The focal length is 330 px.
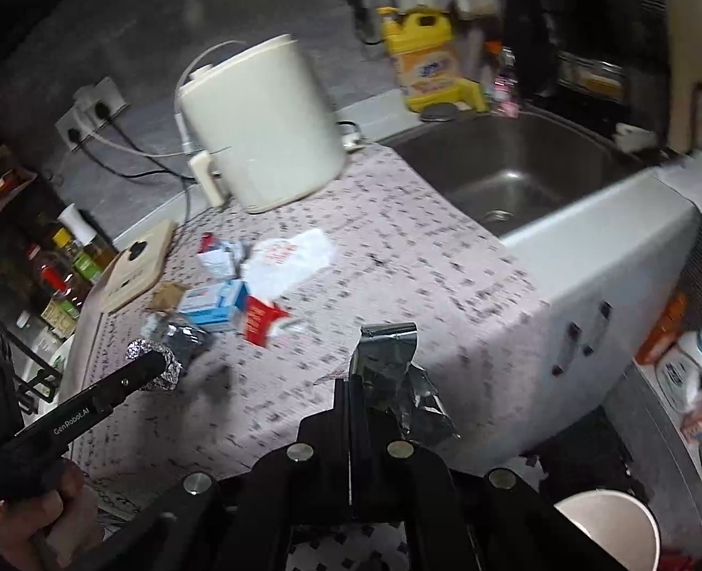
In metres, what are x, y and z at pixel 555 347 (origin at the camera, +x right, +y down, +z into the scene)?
(0.258, 0.075, 0.354)

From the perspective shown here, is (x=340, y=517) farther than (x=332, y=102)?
No

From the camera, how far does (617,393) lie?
2.362ft

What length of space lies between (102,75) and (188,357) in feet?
2.02

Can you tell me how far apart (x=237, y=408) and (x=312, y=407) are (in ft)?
0.27

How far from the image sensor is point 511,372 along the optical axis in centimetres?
31.3

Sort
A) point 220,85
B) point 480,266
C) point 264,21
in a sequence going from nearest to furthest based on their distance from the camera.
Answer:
point 480,266, point 220,85, point 264,21

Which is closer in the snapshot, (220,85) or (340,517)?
(340,517)

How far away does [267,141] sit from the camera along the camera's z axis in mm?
435

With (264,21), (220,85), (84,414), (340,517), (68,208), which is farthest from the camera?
(68,208)

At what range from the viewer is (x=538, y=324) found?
268 mm

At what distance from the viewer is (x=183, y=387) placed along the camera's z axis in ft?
1.10

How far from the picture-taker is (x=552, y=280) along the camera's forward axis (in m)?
0.27

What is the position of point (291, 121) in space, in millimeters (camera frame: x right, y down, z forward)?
(-83, -235, 428)

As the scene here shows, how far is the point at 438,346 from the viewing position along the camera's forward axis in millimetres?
268

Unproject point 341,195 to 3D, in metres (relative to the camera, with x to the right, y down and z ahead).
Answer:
(-0.014, -0.134, 0.481)

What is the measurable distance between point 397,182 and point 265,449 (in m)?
0.38

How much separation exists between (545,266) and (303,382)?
0.25 metres

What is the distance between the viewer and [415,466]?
0.07 metres

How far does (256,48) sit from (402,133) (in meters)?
0.33

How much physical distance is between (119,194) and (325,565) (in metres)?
1.28

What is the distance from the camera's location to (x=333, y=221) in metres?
0.45
